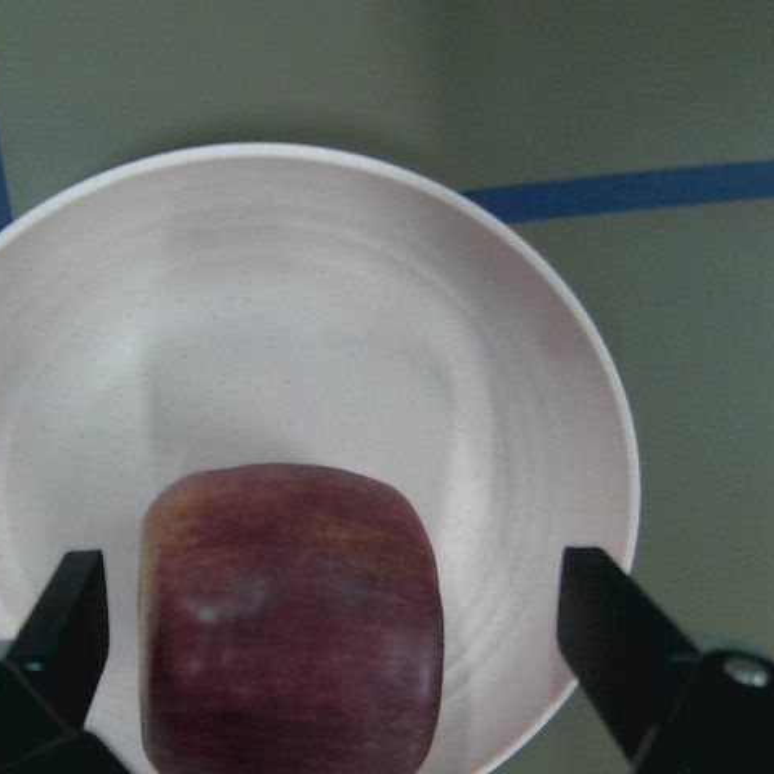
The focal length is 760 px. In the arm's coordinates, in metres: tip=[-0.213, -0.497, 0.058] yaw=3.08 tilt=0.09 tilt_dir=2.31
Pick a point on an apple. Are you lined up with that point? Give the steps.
Apple: pixel (292, 620)
Where the gripper would land: (331, 566)
Gap right in the picture: about -0.010 m
Gap up in the picture: about -0.002 m
Picture right, in the arm's axes = (cos(yaw), sin(yaw)) = (cos(3.08), sin(3.08)) = (-0.998, 0.062)
Picture up, in the arm's axes = (-sin(yaw), cos(yaw)) = (-0.062, -0.998)
Move = gap right * picture right + gap up * picture up = -0.010 * (-0.998, 0.062) + (-0.002) * (-0.062, -0.998) = (0.010, 0.001) m
New position = tip + move = (-0.213, -0.497) + (0.010, 0.001) = (-0.203, -0.496) m
Length of the move = sqrt(0.010^2 + 0.001^2) = 0.010 m
Lined up (within 0.02 m)? 0.010 < 0.02, so yes
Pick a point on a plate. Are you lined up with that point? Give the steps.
Plate: pixel (234, 323)
Where the gripper would land: (331, 566)
Gap right in the picture: about -0.020 m
Gap up in the picture: about 0.043 m
Picture right, in the arm's axes = (cos(yaw), sin(yaw)) = (cos(3.08), sin(3.08)) = (-0.998, 0.062)
Picture up, in the arm's axes = (-sin(yaw), cos(yaw)) = (-0.062, -0.998)
Move = gap right * picture right + gap up * picture up = -0.020 * (-0.998, 0.062) + 0.043 * (-0.062, -0.998) = (0.017, -0.044) m
New position = tip + move = (-0.213, -0.497) + (0.017, -0.044) = (-0.196, -0.541) m
Length of the move = sqrt(0.017^2 + (-0.044)^2) = 0.047 m
Lined up (within 0.02 m)? 0.047 >= 0.02, so no
